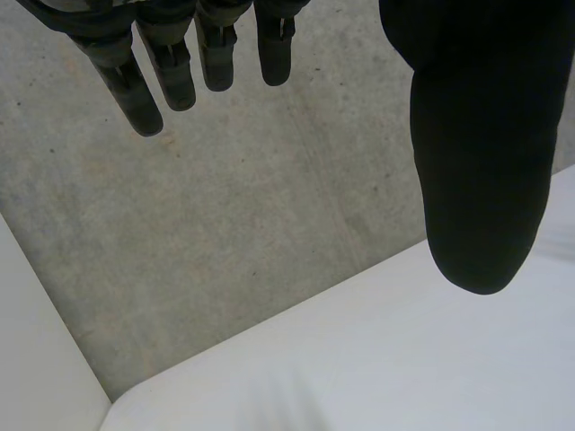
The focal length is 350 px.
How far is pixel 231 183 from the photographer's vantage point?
2.295 feet

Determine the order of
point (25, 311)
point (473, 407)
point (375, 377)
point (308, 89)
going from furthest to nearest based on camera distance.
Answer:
point (308, 89)
point (25, 311)
point (375, 377)
point (473, 407)

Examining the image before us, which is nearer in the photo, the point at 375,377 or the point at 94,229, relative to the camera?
the point at 375,377

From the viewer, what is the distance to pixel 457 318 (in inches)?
18.99

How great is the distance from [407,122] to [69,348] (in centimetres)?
80.0

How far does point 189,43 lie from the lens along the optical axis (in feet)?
2.164

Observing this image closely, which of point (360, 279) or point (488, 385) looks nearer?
point (488, 385)

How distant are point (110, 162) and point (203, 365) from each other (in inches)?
16.45

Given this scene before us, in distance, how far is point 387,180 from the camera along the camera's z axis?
762mm

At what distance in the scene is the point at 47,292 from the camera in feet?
2.151

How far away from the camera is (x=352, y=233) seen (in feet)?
2.489

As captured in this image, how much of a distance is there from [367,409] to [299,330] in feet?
0.816

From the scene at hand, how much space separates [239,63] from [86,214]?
1.337 ft

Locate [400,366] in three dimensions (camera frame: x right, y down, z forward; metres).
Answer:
(0.140, 0.185, 0.438)

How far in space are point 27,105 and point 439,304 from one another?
0.772 m

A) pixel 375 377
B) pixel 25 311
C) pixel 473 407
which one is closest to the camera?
pixel 473 407

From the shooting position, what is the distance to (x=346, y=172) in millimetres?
743

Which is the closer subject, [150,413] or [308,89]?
[150,413]

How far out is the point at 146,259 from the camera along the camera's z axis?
26.92 inches

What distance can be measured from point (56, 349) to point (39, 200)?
267 mm

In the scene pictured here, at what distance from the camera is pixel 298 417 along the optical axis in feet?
1.399

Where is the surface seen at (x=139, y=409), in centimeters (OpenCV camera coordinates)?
(-25.6, 33.1, 60.3)

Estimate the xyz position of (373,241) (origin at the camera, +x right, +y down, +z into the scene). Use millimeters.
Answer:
(185, 51, 770)
